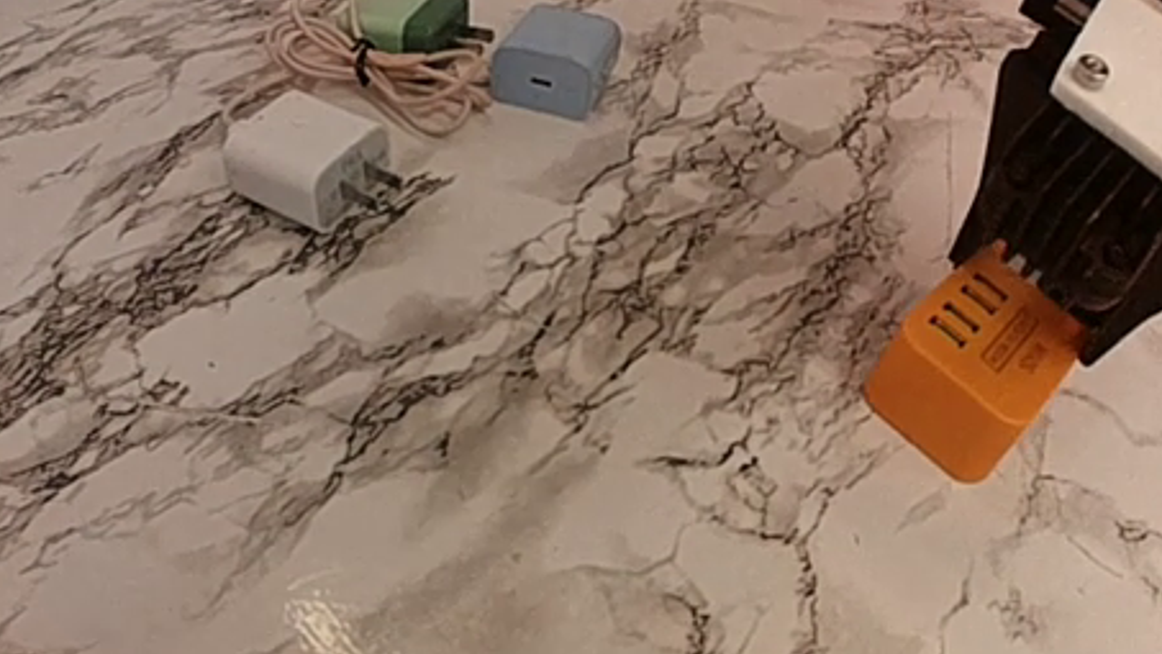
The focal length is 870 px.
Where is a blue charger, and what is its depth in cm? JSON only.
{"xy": [552, 65], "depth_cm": 31.9}
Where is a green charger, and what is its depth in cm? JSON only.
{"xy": [409, 16], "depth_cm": 32.6}
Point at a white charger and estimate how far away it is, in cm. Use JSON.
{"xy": [301, 157], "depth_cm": 26.5}
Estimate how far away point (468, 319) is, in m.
0.264
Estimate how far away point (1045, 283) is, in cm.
14.9
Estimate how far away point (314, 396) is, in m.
0.240
